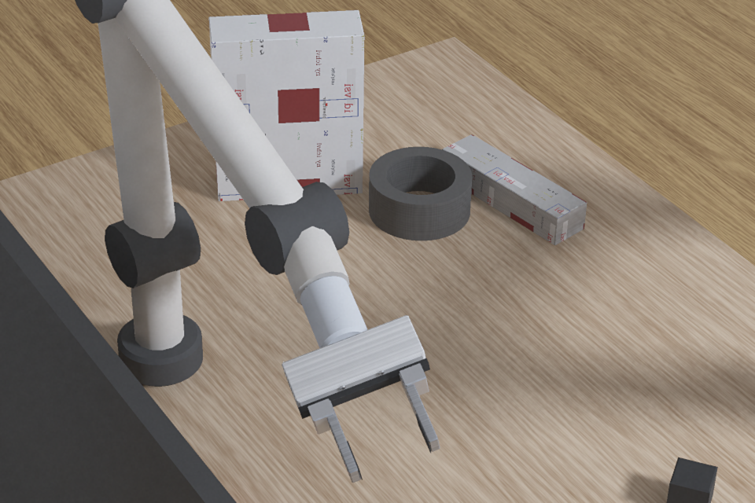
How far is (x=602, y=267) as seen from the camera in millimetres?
1942

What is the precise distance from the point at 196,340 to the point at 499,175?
424mm

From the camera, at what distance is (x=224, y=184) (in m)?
2.016

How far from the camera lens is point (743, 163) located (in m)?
3.526

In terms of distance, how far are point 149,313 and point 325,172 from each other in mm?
355

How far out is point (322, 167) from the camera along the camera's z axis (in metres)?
2.017

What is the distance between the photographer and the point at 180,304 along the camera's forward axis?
1758mm

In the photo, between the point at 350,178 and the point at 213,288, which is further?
the point at 350,178

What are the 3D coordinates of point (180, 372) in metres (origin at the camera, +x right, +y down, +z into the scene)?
(-0.191, 0.117, 1.771)

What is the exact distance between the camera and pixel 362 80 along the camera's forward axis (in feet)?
6.419

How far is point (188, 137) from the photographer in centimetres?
213.3

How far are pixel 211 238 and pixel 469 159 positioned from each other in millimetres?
302

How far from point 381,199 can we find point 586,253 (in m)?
0.229

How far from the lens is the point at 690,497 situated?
162.9 cm

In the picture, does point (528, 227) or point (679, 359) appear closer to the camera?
point (679, 359)

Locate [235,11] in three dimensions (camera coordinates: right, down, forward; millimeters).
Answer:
(-310, -524, 3974)

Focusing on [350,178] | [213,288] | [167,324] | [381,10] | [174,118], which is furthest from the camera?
[381,10]

